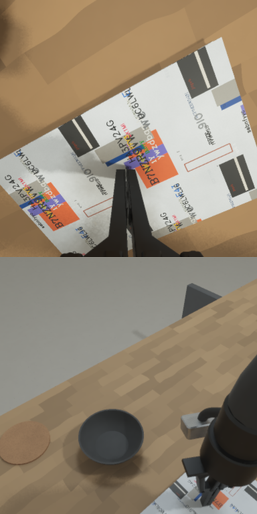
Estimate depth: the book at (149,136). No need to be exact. 11 centimetres
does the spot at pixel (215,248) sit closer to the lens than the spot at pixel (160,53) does no
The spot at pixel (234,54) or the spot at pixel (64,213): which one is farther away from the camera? the spot at pixel (64,213)
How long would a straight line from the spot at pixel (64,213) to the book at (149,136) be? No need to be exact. 10 centimetres
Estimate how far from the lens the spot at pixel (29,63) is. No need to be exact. 10 centimetres
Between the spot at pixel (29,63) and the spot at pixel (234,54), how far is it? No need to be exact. 14 centimetres
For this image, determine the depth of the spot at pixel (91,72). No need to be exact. 11 centimetres
